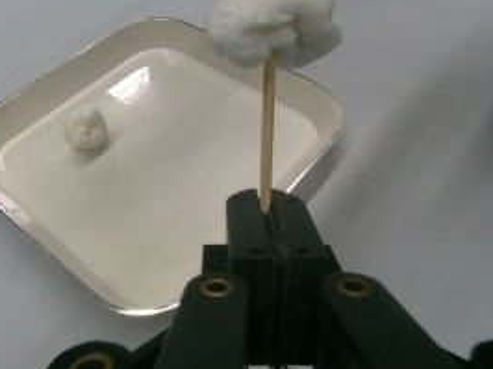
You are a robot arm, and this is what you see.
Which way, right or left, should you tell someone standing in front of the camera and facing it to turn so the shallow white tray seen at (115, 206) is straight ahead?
right

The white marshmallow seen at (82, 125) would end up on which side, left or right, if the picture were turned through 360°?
left

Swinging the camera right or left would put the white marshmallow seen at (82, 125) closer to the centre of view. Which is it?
left

